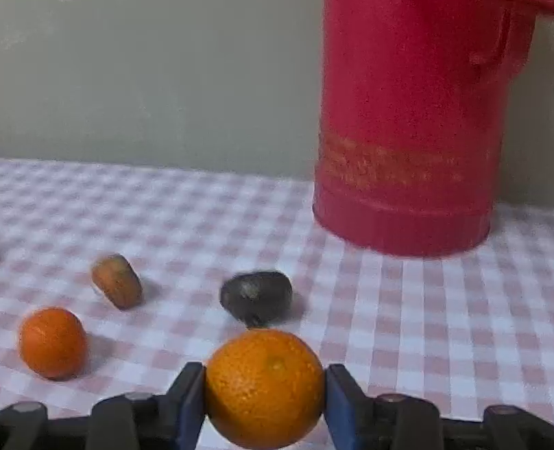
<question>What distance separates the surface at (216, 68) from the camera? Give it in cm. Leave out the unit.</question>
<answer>49.4</answer>
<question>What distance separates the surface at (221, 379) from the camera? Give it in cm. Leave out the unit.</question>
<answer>12.7</answer>
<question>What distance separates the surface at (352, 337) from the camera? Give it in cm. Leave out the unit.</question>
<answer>28.8</answer>
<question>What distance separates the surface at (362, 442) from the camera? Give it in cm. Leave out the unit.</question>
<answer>9.4</answer>
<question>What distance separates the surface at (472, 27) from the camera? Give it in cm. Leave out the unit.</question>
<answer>29.0</answer>
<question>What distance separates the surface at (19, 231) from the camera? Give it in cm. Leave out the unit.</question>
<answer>39.6</answer>
